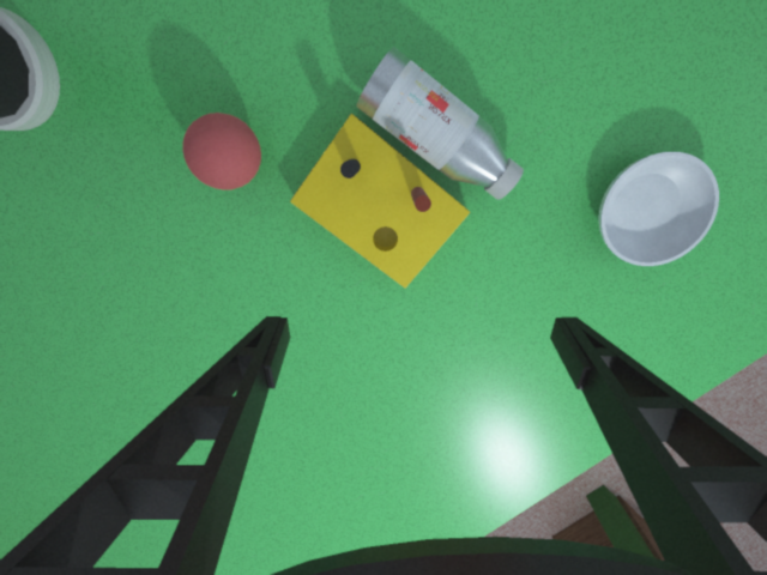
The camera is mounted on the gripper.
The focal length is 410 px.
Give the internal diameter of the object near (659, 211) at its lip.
87 millimeters
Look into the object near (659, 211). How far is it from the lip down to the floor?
19 millimeters
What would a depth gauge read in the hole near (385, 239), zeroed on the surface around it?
15 millimeters
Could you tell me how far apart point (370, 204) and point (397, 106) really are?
80 millimeters
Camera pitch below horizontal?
70 degrees
